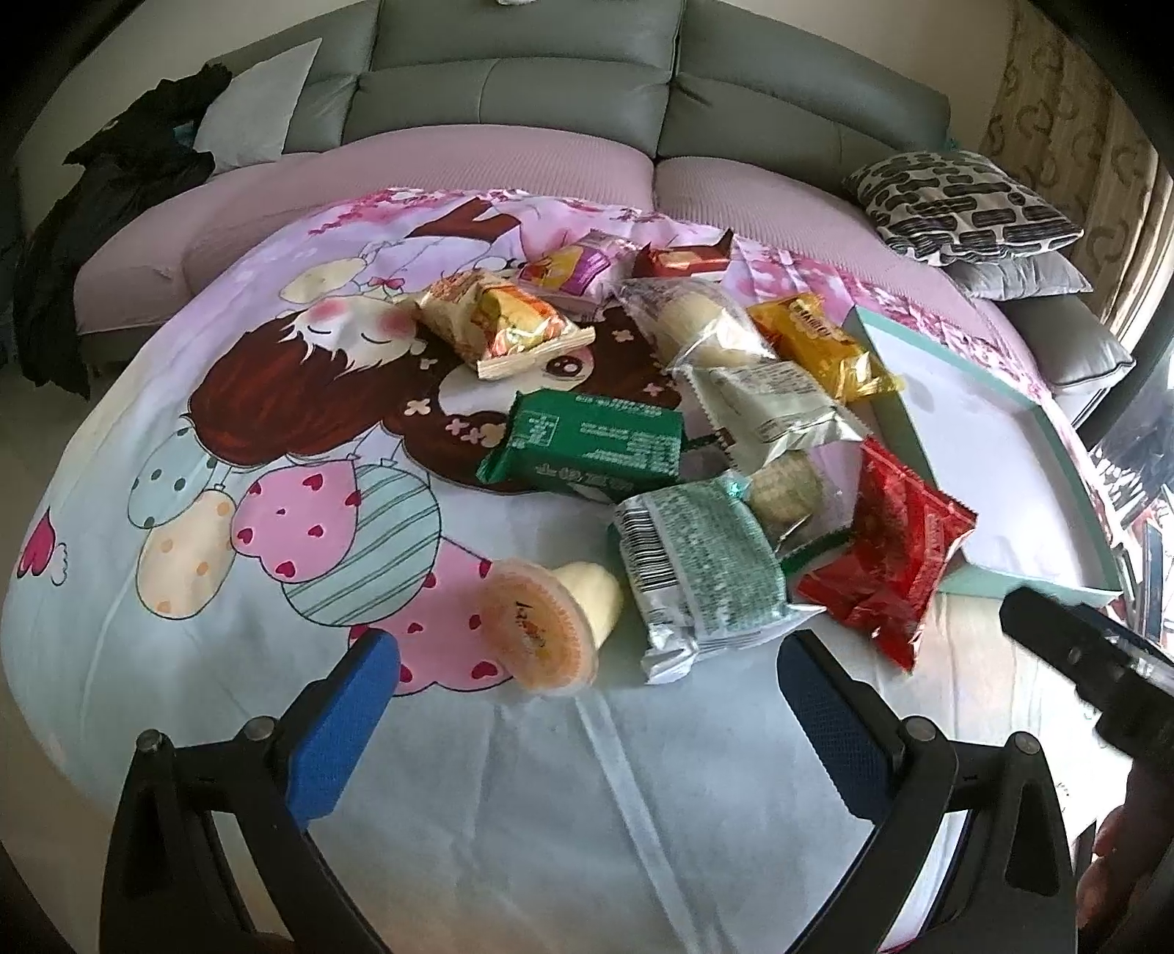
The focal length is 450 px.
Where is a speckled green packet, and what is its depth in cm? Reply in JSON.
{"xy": [706, 577], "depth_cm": 14.4}
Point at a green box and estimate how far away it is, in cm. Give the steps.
Location: (585, 445)
Edges: (507, 434), (679, 458)
Size in pixels = sqrt((679 - 507)^2 + (458 - 434)^2) = 174 px
Actual size: about 6.7 cm
Depth = focal length * actual size / size in pixels = 450 * 6.7 / 174 = 17.3 cm
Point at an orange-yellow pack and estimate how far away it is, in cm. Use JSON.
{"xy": [797, 326], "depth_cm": 23.2}
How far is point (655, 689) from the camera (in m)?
0.146
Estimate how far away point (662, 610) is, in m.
0.139
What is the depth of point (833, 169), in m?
0.685
